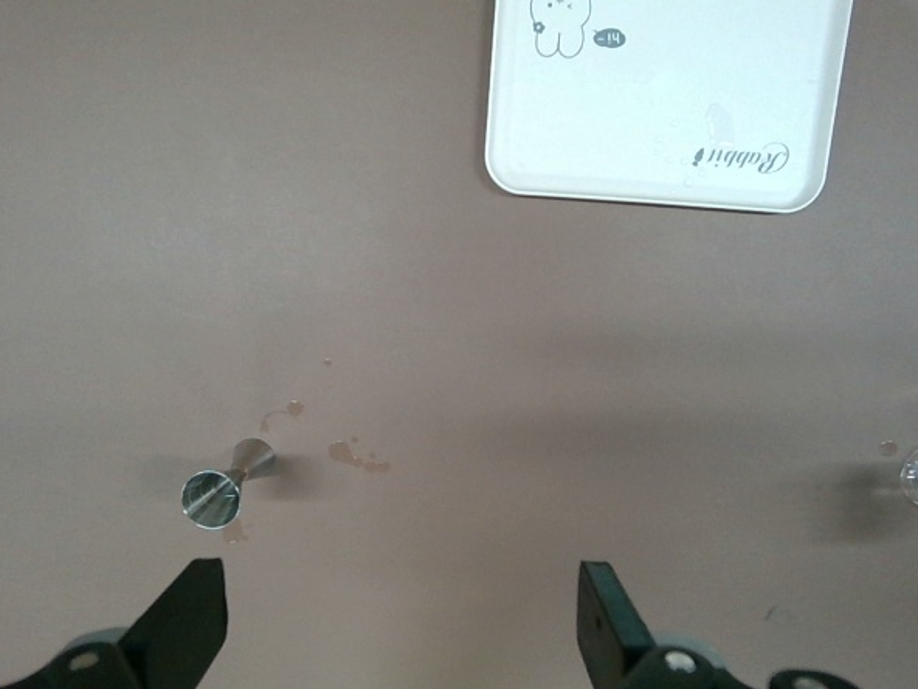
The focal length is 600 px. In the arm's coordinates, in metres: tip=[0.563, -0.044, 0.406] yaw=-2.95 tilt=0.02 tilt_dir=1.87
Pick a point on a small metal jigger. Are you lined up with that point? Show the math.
Small metal jigger: pixel (211, 494)
Spot straight below the gripper: (427, 388)
Error right in the image ≈ -0.172 m
Error up in the image ≈ -0.067 m
Image right, in the arm's axes = (cos(yaw), sin(yaw)) = (cos(-2.95), sin(-2.95)) = (-0.982, -0.190)
Image up, in the arm's axes = (-sin(yaw), cos(yaw)) = (0.190, -0.982)
Move = error right × image right + error up × image up = -0.172 × (-0.982, -0.190) + (-0.067) × (0.190, -0.982) = (0.156, 0.098) m
Goal = tip + move = (0.563, -0.044) + (0.156, 0.098) = (0.719, 0.054) m
Distance to move = √(0.156² + 0.098²) = 0.184 m
Lined up (within 0.02 m)? 0.184 ≥ 0.02, so no
